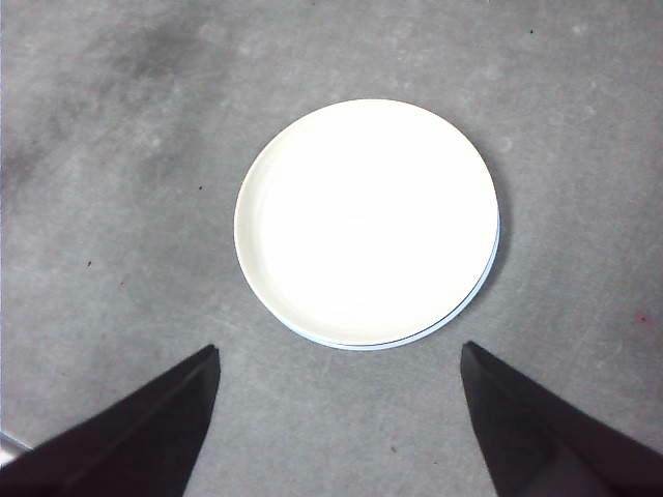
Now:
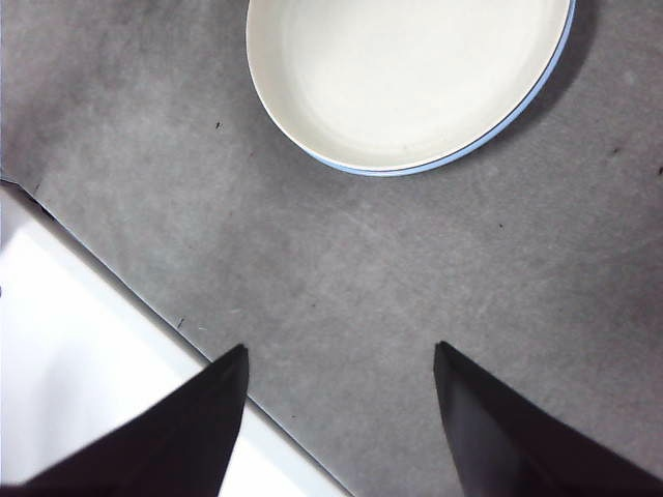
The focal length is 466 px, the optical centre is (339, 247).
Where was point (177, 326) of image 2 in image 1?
hidden
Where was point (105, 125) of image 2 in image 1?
out of view
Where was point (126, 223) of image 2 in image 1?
out of view
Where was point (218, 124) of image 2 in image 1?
[89, 264]
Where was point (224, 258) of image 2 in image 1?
[97, 377]
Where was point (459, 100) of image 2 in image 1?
[285, 221]
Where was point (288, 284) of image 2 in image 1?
hidden
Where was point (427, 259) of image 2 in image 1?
[278, 339]
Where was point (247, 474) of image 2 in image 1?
out of view
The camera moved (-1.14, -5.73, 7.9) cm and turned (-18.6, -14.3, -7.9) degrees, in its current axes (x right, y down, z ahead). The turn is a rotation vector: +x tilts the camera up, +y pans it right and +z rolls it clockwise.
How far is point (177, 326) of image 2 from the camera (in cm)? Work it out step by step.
Match in image 1: hidden, so can't triangulate
Depth ≈ 36.3 cm
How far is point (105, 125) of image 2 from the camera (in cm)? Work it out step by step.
Match in image 1: out of view, so can't triangulate
Depth ≈ 42.6 cm
